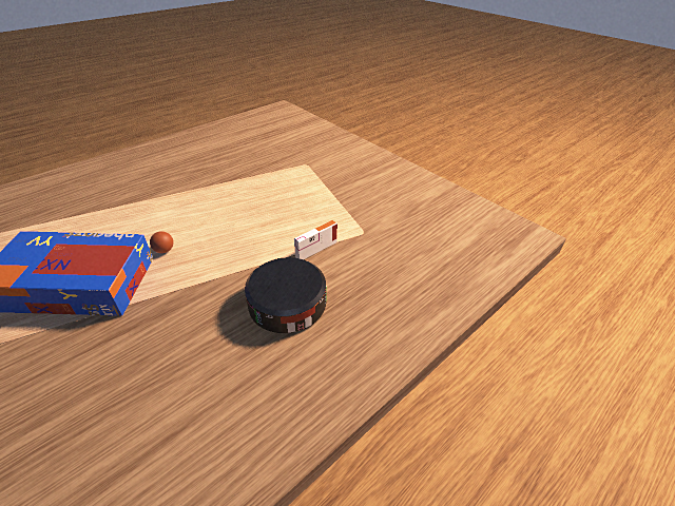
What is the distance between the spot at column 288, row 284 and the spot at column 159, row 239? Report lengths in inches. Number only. 7.2
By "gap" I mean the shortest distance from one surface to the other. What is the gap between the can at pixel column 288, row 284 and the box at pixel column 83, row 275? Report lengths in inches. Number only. 5.1
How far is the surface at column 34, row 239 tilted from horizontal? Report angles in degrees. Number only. 0
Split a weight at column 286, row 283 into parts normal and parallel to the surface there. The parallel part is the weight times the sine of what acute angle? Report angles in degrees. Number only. 0
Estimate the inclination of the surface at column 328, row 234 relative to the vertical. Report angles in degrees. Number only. 1
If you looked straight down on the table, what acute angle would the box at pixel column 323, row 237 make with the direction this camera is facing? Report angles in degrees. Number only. 50
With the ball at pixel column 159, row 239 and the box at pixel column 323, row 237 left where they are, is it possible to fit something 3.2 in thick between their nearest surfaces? yes
